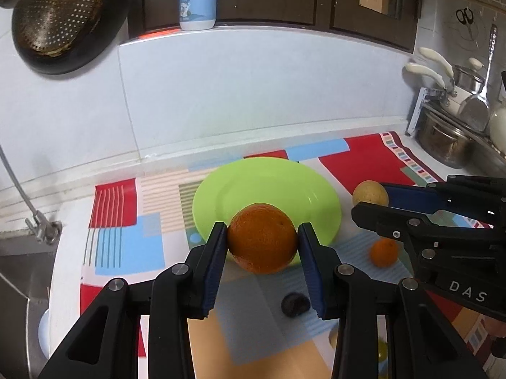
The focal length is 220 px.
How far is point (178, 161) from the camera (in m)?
0.370
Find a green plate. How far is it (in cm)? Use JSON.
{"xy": [287, 185], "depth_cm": 36.6}
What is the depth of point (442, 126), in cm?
43.1
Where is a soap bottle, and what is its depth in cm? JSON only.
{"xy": [202, 16], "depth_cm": 26.3}
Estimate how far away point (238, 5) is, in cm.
31.5
